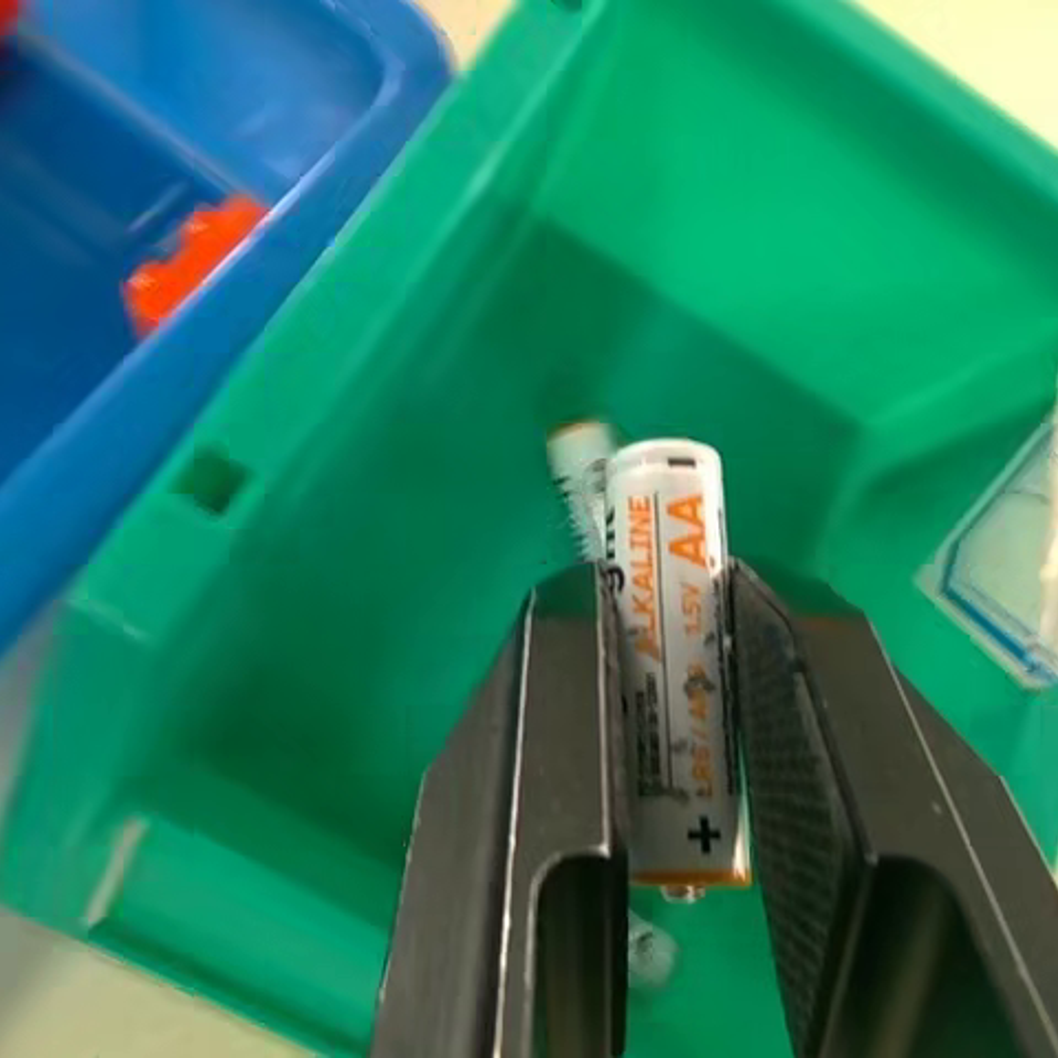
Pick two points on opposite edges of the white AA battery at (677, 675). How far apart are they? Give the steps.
Real span ≈ 5.0 cm
Edge pixels: (658, 439), (696, 894)
Apparent span = √((696 − 658)² + (894 − 439)²) = 457 px
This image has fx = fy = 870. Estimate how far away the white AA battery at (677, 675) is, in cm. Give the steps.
Depth = focal length × real span ÷ apparent span = 870 × 5.0 ÷ 457 = 9.5 cm
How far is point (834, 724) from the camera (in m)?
0.064
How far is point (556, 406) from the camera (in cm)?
18.7
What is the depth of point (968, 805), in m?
0.061
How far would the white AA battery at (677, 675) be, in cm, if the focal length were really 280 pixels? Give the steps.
Depth = focal length × real span ÷ apparent span = 280 × 5.0 ÷ 457 = 3.1 cm
